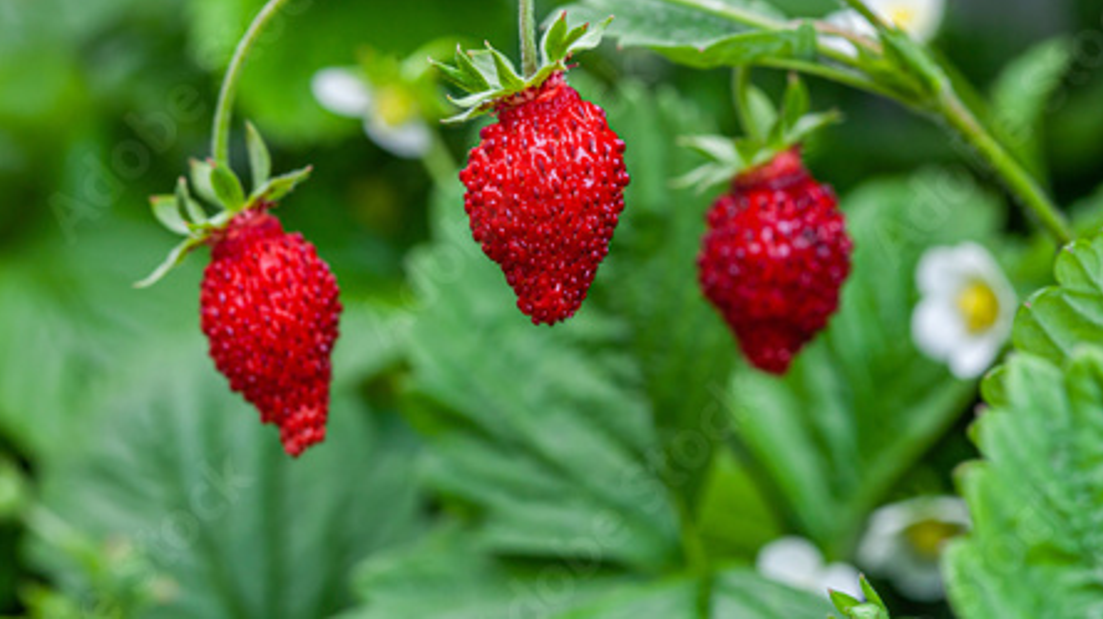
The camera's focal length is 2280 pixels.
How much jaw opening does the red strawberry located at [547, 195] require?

0.4 in.

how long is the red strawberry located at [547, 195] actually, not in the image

0.7 in.

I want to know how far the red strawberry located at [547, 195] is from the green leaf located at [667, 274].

2.4 in.

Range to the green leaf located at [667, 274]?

8.9 in.

